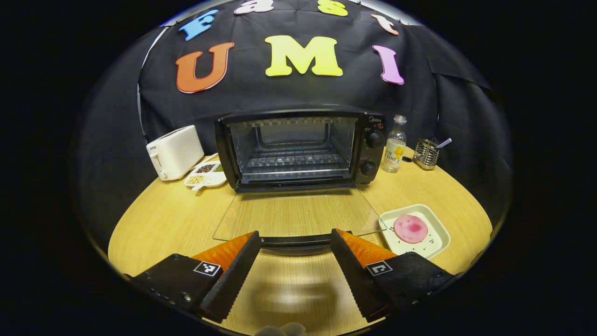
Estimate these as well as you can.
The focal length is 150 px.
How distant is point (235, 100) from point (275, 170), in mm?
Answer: 422 millimetres
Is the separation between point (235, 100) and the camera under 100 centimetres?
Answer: Yes
